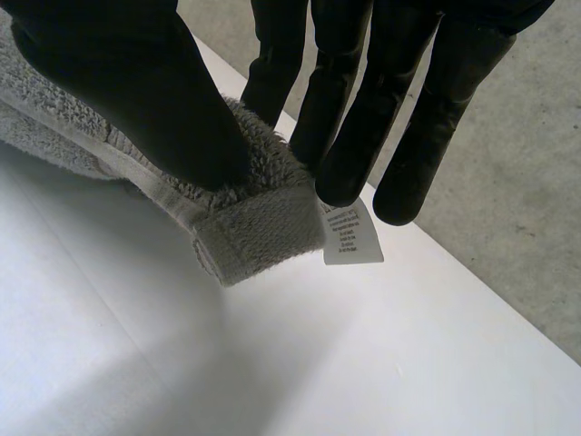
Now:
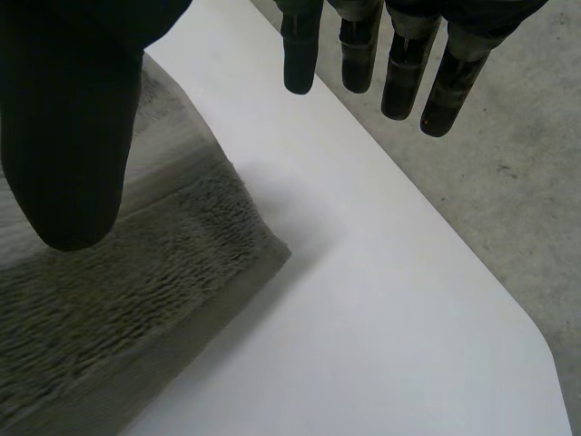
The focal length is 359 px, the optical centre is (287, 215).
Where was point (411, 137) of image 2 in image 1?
[435, 209]
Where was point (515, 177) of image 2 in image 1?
[533, 235]
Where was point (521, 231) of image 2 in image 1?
[549, 282]
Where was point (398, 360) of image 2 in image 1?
[444, 405]
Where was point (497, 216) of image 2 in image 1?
[524, 271]
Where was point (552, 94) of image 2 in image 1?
[549, 166]
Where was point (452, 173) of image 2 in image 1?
[476, 237]
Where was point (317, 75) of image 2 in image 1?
hidden
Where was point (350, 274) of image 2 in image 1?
[397, 339]
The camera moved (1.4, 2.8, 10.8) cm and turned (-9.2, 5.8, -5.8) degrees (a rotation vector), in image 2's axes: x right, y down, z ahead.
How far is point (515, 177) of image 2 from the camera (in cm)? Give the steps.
Match in image 1: (533, 235)
Lens distortion: small
Corrected for the turn = (533, 235) rotated by (9.2, -5.8, 5.8) degrees = (482, 199)
Parallax in x = 482 - 515 = -33 px
Pixels from centre = 482 - 287 = 195 px
Depth = (focal length × move right - pixels from centre × move ahead) / parallax = (359 × 1.4 - 195 × 10.8) / (-33) = (502.6 - 2106) / (-33) = -1603.4 / (-33) = 48.6 cm
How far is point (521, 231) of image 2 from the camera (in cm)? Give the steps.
Match in image 1: (549, 282)
Lens distortion: small
Corrected for the turn = (549, 282) rotated by (9.2, -5.8, 5.8) degrees = (488, 243)
Parallax in x = 488 - 521 = -33 px
Pixels from centre = 488 - 287 = 201 px
Depth = (focal length × move right - pixels from centre × move ahead) / parallax = (359 × 1.4 - 201 × 10.8) / (-33) = (502.6 - 2170.8) / (-33) = -1668.2 / (-33) = 50.6 cm
